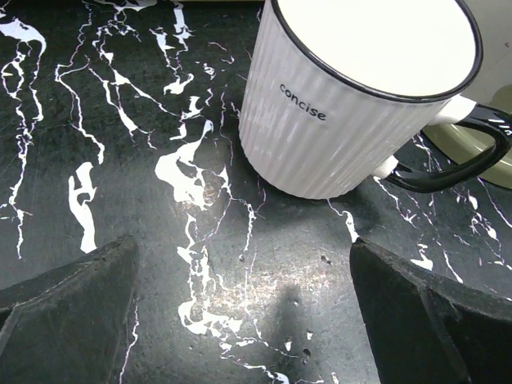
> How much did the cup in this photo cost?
The photo doesn't show what the cup cost, so I can't tell.
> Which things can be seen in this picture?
A white ribbed mug with a black handle, a dark surface with white marbling, two dark gripper fingers, and part of a pale greenish object behind the mug.
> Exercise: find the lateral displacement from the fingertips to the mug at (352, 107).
Right 1.6 inches
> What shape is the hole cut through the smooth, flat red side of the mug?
The mug's side is white and ribbed, with no hole visible.
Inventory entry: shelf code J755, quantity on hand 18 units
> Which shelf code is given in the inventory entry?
J755
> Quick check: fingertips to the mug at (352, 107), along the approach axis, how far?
Approx. 1.0 inches
